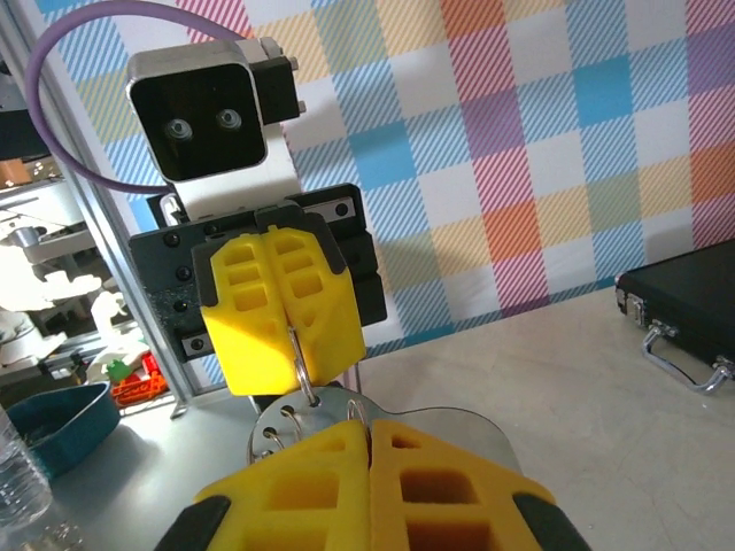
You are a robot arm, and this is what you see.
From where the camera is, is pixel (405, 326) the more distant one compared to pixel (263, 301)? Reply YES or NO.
YES
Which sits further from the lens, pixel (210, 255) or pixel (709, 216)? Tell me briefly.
That's pixel (709, 216).
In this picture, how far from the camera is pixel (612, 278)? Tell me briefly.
It's roughly 78.6 cm from the lens.
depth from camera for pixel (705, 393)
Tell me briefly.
I'd say 45.9 cm.
